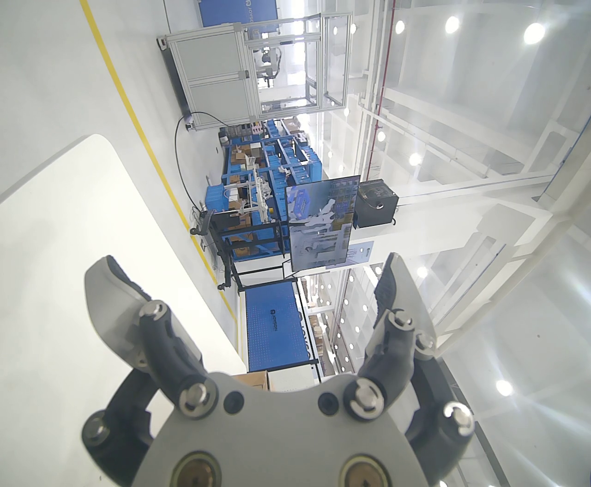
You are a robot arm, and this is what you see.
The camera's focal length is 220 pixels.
the depth at the surface at (x=60, y=266)?
Options: 0.11 meters | 0.19 meters | 0.34 meters

0.19 meters

The surface at (x=116, y=61) is how far from the camera?
Options: 2.28 meters | 3.87 meters | 1.34 meters | 0.79 meters

1.34 meters

For the surface at (x=491, y=218) and the surface at (x=169, y=276), which is farther from the camera?
Options: the surface at (x=169, y=276) | the surface at (x=491, y=218)

the surface at (x=491, y=218)

How much distance separates the camera from the surface at (x=60, y=258)?
Options: 0.19 meters | 0.30 meters | 0.12 meters

0.19 meters

